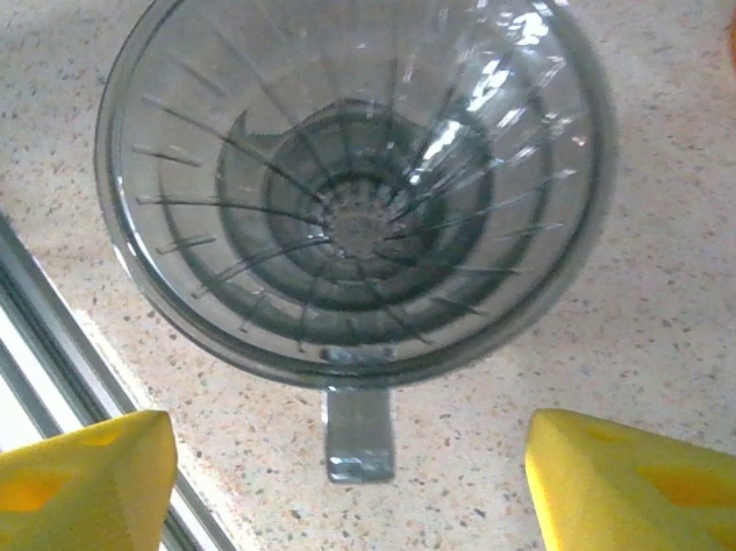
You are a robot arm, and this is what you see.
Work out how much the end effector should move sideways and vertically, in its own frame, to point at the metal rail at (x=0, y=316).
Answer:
left 180 millimetres, down 86 millimetres
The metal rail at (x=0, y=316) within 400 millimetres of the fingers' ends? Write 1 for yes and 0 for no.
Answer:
1
